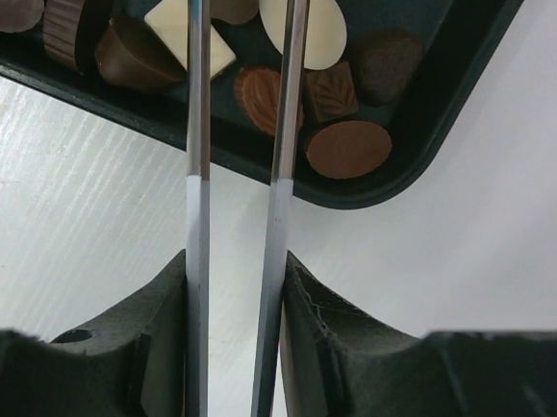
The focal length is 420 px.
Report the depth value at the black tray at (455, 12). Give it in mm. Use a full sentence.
From the lens, the black tray at (455, 12) is about 171 mm away.
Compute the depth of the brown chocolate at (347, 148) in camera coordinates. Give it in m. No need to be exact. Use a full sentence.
In this image, the depth of the brown chocolate at (347, 148) is roughly 0.17 m.
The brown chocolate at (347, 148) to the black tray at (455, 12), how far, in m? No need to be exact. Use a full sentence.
The segment joining the brown chocolate at (347, 148) and the black tray at (455, 12) has a length of 0.07 m.
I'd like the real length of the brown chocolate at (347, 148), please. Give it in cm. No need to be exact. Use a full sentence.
Based on the photo, the length of the brown chocolate at (347, 148) is estimated at 4 cm.
